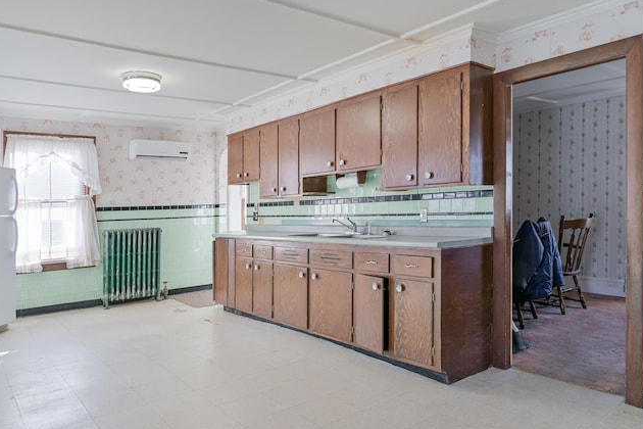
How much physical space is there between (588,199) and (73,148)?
6197 millimetres

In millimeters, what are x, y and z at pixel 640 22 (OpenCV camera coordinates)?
(1753, -1052, 2636)

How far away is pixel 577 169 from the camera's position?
5960mm

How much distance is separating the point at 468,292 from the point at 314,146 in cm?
205

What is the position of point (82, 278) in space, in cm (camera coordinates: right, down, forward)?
(-284, 76, 569)

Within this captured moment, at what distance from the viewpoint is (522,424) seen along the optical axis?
2479 mm

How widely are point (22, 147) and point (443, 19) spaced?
4.70m

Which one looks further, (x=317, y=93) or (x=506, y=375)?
(x=317, y=93)

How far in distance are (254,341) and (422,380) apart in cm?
154

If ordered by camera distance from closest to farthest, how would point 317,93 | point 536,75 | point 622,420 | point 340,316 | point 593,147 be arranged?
point 622,420, point 536,75, point 340,316, point 317,93, point 593,147

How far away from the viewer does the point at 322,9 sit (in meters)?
2.84

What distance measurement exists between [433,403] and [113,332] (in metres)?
3.10

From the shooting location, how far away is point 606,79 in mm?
4799

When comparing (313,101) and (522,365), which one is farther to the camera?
(313,101)

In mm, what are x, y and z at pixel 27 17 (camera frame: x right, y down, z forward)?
(-1748, -1166, 2855)

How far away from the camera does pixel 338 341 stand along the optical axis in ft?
12.6

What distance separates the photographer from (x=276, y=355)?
3.66 m

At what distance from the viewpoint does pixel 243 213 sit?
22.9 ft

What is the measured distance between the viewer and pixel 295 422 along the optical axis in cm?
253

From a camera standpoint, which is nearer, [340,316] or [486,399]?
[486,399]

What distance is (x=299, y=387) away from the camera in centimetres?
302

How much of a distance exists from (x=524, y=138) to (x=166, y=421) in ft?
18.6

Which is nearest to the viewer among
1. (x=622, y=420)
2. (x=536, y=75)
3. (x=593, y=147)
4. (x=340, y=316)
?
(x=622, y=420)
